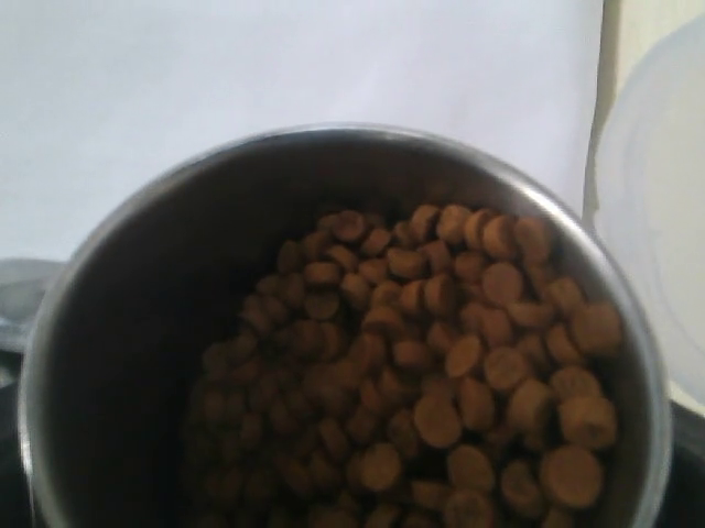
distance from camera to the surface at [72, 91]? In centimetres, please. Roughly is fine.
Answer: 28 cm
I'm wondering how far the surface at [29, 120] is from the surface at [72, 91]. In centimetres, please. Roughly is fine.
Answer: 3 cm
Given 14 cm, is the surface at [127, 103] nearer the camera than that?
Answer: No
